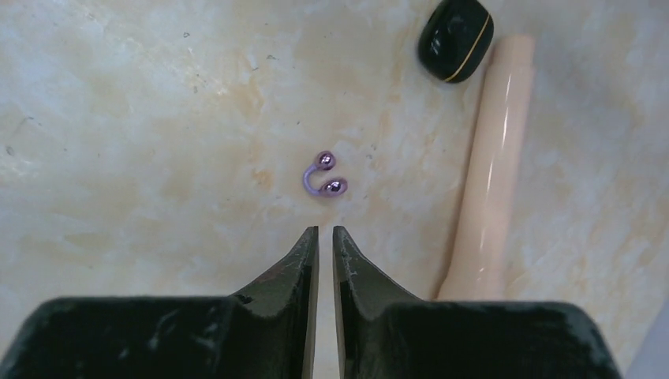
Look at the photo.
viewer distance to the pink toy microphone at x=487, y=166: 0.24 metres
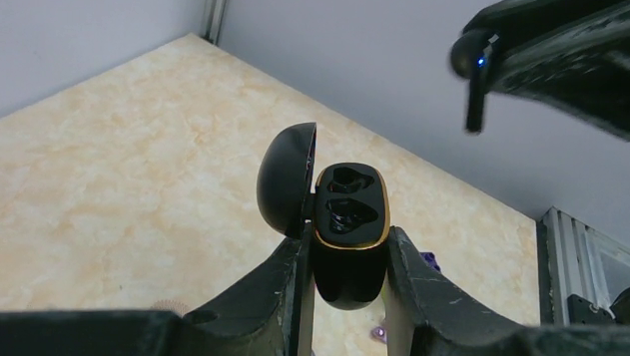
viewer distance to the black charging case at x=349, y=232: 0.12 metres
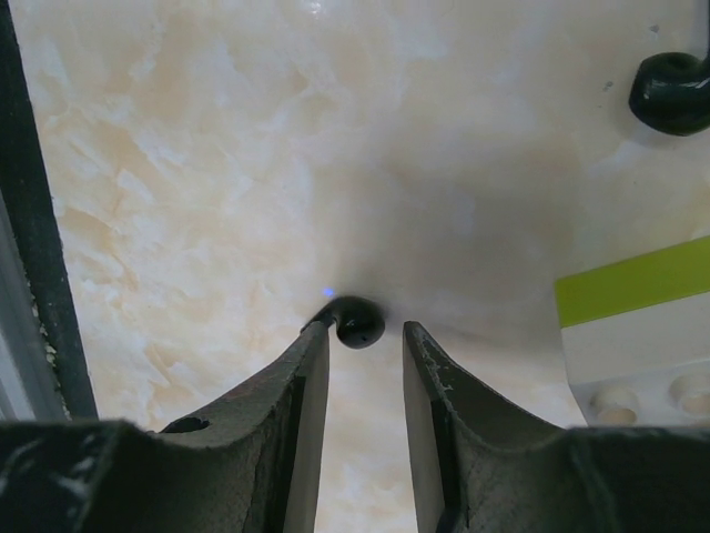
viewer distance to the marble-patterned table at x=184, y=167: 0.14 metres
